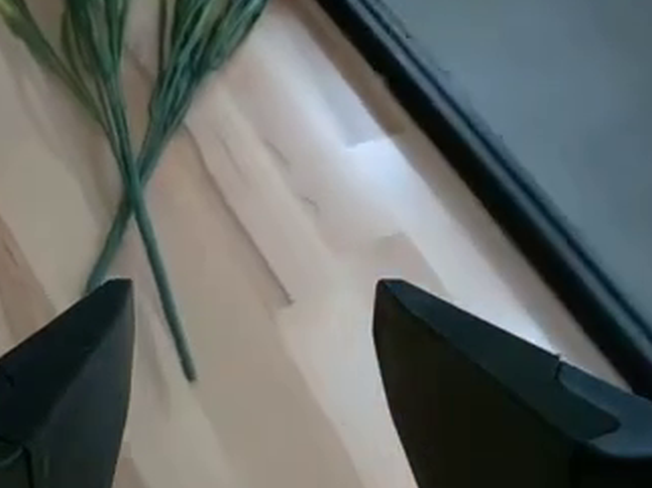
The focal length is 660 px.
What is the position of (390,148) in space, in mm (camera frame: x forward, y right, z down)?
(351, 32, -50)

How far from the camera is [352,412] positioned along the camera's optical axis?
26.3cm

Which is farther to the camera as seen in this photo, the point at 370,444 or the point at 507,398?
the point at 370,444

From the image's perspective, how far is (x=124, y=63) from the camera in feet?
1.043

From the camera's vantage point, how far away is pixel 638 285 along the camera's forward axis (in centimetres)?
167.3

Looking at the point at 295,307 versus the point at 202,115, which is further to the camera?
the point at 202,115

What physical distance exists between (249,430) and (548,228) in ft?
0.575

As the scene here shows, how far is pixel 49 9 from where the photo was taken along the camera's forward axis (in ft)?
1.045

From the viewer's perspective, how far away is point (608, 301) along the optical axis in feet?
1.050

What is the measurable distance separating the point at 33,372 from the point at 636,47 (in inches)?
99.88

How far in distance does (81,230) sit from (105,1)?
13.5cm

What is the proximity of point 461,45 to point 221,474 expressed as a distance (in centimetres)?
191.2

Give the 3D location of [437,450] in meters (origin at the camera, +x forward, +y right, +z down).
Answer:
(0.092, 0.014, 0.027)

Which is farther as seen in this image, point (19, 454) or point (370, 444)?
point (370, 444)

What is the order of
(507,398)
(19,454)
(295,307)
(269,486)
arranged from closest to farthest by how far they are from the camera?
(19,454) < (507,398) < (269,486) < (295,307)

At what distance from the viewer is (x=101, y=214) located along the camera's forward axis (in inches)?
10.54

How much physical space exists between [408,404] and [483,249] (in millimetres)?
245

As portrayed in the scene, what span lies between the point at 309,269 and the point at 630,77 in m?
2.169

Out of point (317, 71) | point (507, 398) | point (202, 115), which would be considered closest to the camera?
point (507, 398)

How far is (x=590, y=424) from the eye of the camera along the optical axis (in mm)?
69

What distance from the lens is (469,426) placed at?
84mm

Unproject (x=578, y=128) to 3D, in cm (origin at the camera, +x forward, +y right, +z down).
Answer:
(194.3, 68.5, -32.6)

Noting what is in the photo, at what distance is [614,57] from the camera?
2208 mm
